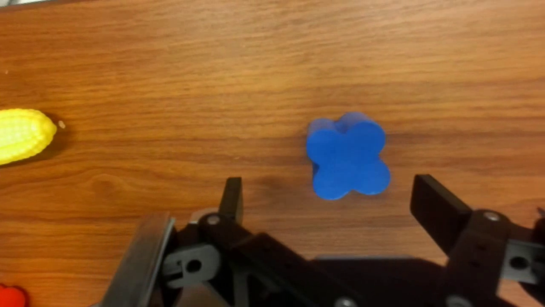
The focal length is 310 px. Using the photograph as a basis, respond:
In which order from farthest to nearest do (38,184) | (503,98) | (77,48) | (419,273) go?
(38,184)
(77,48)
(503,98)
(419,273)

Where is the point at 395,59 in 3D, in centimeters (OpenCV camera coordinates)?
(6.8, -5.3, 17.4)

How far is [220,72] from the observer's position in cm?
18.9

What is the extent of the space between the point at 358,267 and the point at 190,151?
0.144m

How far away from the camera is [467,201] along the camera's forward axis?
0.187 m

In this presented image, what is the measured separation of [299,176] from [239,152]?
0.042 metres

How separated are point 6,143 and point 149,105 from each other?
89mm

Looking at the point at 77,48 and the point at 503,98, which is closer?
the point at 503,98

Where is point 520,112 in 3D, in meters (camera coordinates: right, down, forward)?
(0.135, -0.023, 0.172)

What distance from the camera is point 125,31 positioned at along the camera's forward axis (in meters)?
0.192

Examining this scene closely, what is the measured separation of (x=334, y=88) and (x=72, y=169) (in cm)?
18.6

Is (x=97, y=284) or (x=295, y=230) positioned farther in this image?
(x=97, y=284)

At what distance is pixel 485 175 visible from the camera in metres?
0.183

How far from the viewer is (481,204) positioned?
0.187 metres

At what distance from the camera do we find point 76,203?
8.84 inches

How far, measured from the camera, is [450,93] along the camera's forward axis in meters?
0.175

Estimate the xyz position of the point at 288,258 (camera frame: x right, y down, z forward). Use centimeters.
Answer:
(0.4, 2.8, 8.5)

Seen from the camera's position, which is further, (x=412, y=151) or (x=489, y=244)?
(x=412, y=151)

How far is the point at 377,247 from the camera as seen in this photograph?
20.2 centimetres

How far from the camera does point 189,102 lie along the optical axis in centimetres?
19.6

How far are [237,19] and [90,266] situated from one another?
0.685 feet

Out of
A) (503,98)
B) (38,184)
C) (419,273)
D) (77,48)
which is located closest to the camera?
(419,273)

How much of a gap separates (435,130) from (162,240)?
6.19 inches
